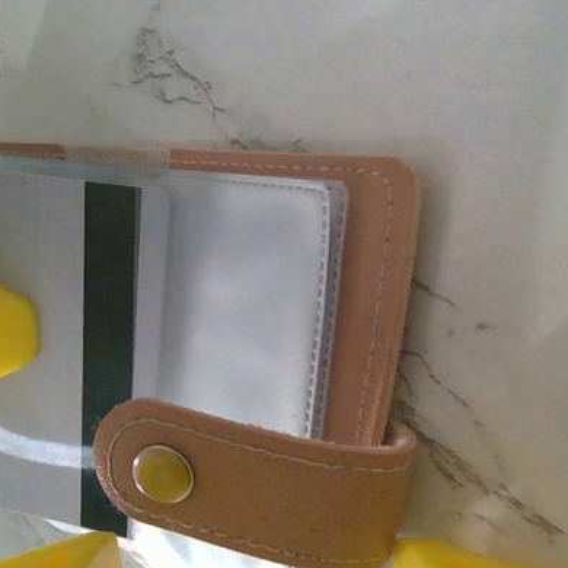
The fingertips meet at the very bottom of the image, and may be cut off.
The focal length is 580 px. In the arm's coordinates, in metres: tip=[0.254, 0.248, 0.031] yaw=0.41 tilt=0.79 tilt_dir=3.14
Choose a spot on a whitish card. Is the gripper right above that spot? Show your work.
Whitish card: at (22, 251)
Spot straight below the gripper: (331, 522)
Offset right in the picture ≈ -0.065 m
Offset up in the picture ≈ 0.051 m
Picture right, in the arm's axes = (cos(yaw), sin(yaw)) = (cos(0.41), sin(0.41)) = (0.917, 0.399)
Picture up, in the arm's axes = (-sin(yaw), cos(yaw)) = (-0.399, 0.917)
Move = offset right * picture right + offset up * picture up = -0.065 * (0.917, 0.399) + 0.051 * (-0.399, 0.917) = (-0.080, 0.021) m
Target = tip + move = (0.254, 0.248) + (-0.080, 0.021) = (0.174, 0.269) m
Length of the move = sqrt((-0.080)^2 + 0.021^2) = 0.083 m
Lined up (within 0.02 m)? 0.083 >= 0.02, so no
